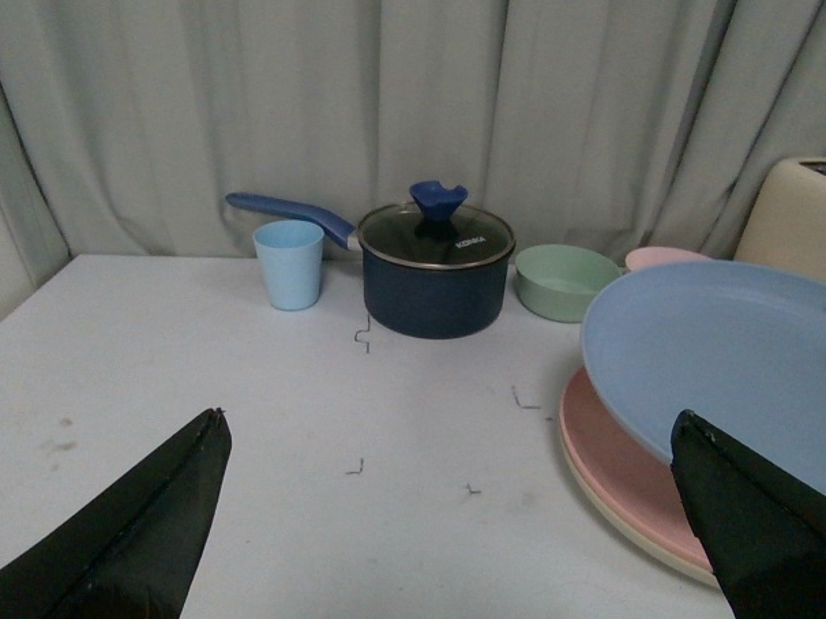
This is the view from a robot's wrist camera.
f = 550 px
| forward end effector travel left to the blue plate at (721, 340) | 0.258 meters. |
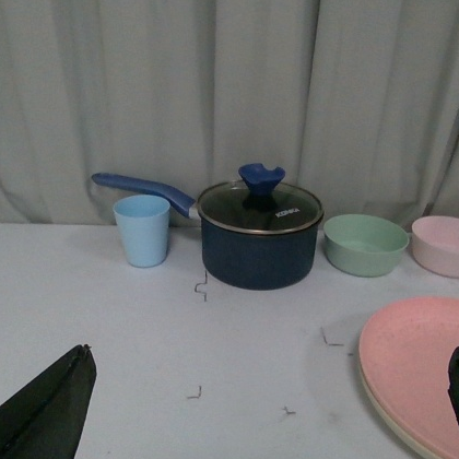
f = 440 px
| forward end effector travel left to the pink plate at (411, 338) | 0.291 meters. |
